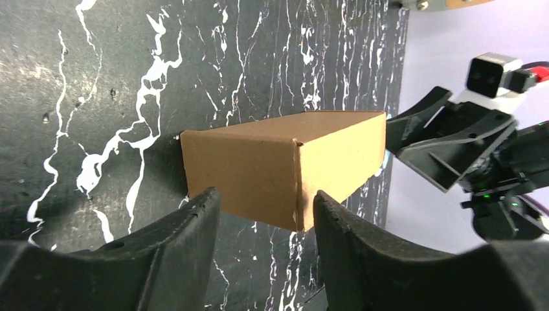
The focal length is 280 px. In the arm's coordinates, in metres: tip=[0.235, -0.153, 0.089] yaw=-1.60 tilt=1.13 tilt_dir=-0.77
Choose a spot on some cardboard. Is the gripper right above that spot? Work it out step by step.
Cardboard: pixel (269, 160)
Spot straight below the gripper: (175, 174)
Gap right in the image ≈ 0.005 m
Gap up in the image ≈ 0.016 m
Image right, in the arm's axes = (cos(yaw), sin(yaw)) = (cos(-1.60), sin(-1.60)) = (-0.029, -1.000)
Image up, in the arm's axes = (-sin(yaw), cos(yaw)) = (1.000, -0.029)
Move = gap right * image right + gap up * image up = 0.005 * (-0.029, -1.000) + 0.016 * (1.000, -0.029) = (0.016, -0.005) m
Target = tip + move = (0.235, -0.153) + (0.016, -0.005) = (0.251, -0.158) m
Length of the move = sqrt(0.016^2 + (-0.005)^2) = 0.017 m
Lined up (within 0.02 m)? 0.017 < 0.02, so yes
